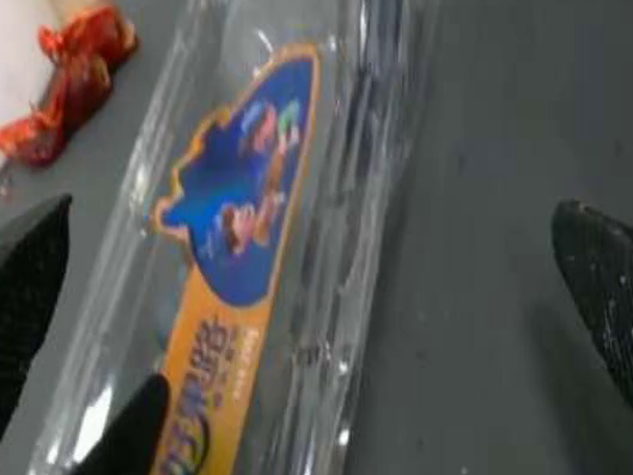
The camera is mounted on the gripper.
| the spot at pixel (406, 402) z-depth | 16.3 centimetres. |
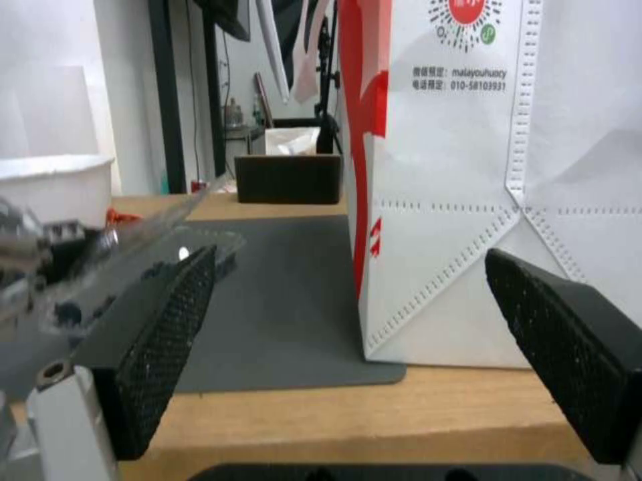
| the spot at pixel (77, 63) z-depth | 73.4 centimetres. |
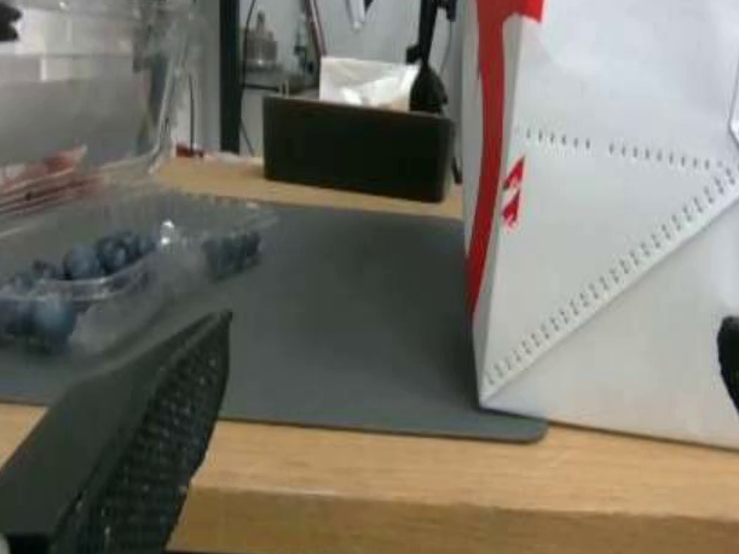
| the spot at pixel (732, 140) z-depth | 21.5 centimetres. |
